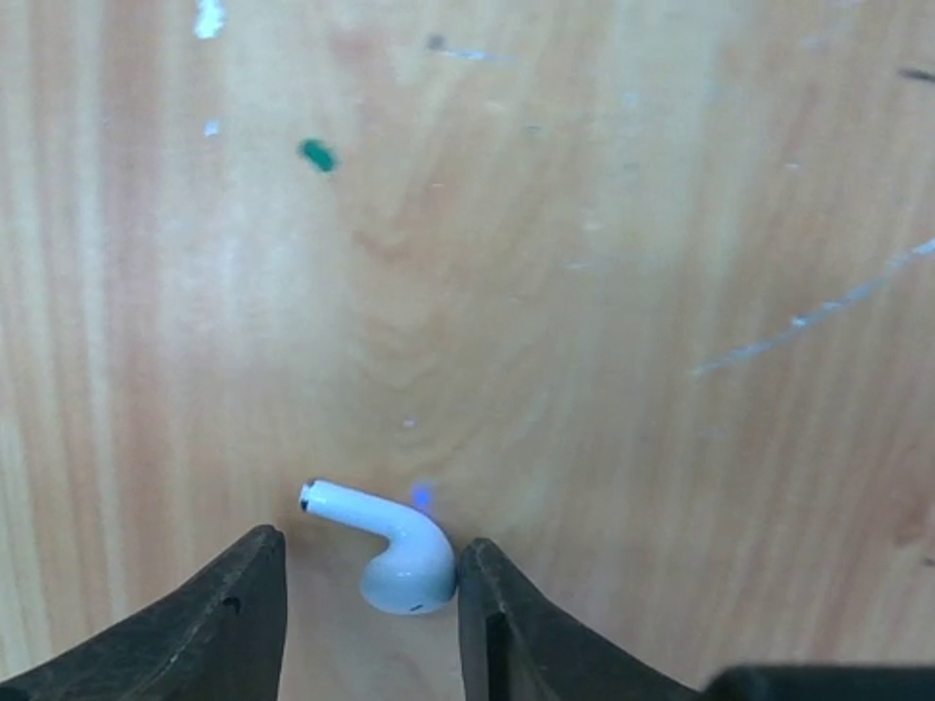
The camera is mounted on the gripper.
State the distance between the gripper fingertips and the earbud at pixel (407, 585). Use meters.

0.009 meters

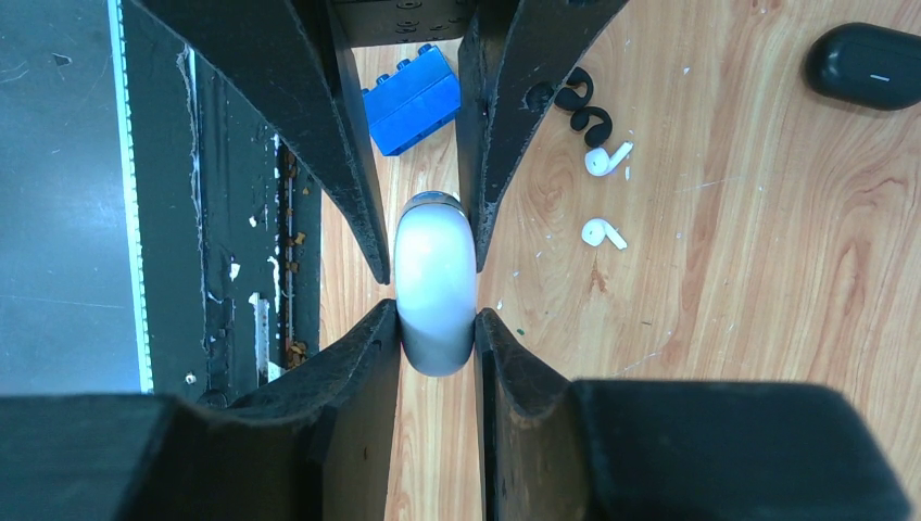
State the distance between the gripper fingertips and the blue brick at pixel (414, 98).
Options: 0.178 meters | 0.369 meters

0.178 meters

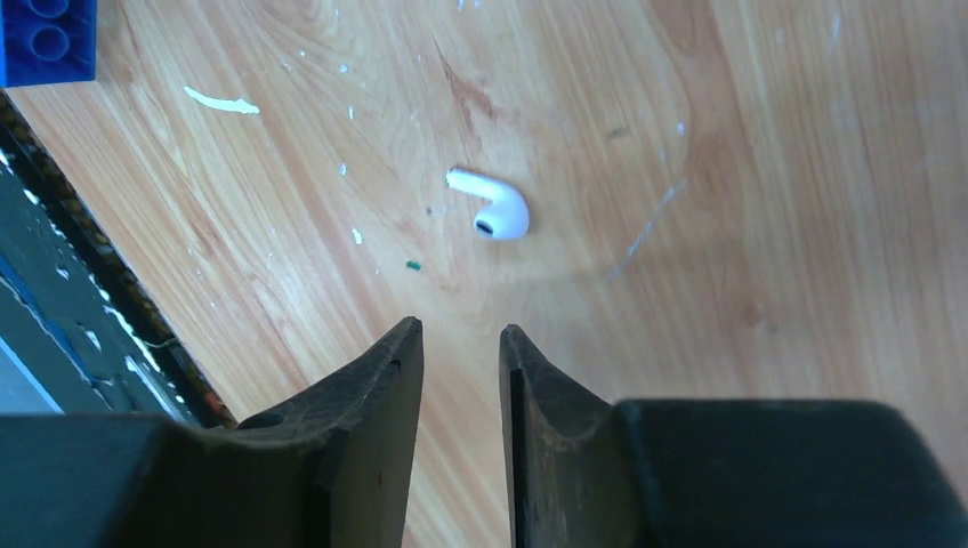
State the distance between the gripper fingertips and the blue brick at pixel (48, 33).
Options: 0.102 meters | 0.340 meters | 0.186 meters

0.186 meters

